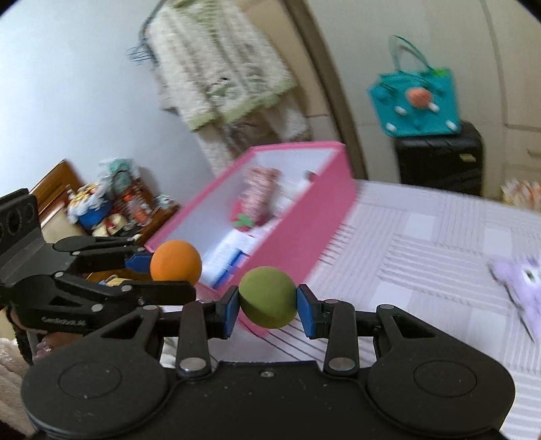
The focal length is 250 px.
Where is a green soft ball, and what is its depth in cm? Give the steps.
Pixel: (267, 292)
Endpoints: (266, 266), (268, 328)
Apparent span = √((268 - 266)² + (328 - 266)²) = 62 px
True span ≈ 3.8 cm
Depth = focal length · true span / apparent span = 250 · 3.8 / 62 = 15.3 cm
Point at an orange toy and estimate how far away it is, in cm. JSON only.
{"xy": [175, 262], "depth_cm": 16.3}
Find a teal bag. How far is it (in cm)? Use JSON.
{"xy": [412, 103], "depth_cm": 60.7}
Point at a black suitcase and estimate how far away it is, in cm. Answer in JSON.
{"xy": [442, 162], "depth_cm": 67.0}
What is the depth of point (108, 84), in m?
1.007
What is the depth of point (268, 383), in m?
0.054
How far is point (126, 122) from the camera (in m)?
1.162
